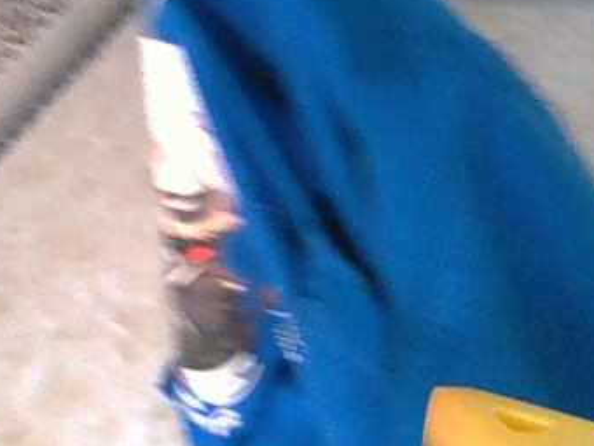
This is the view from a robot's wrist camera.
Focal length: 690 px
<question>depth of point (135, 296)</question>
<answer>about 53.3 centimeters</answer>
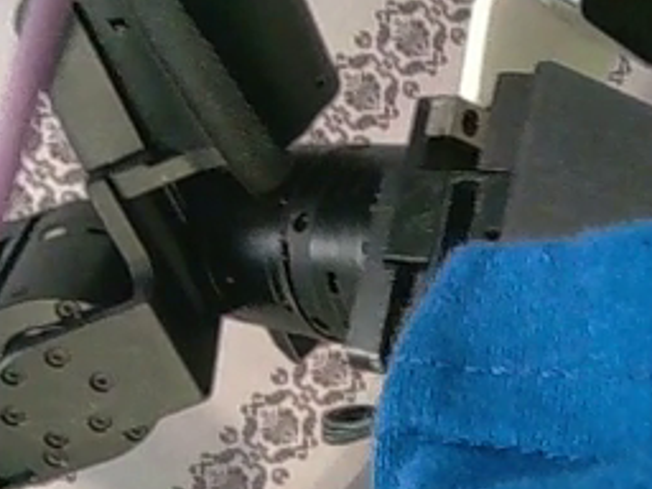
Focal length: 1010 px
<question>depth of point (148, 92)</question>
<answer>about 25.2 centimeters</answer>
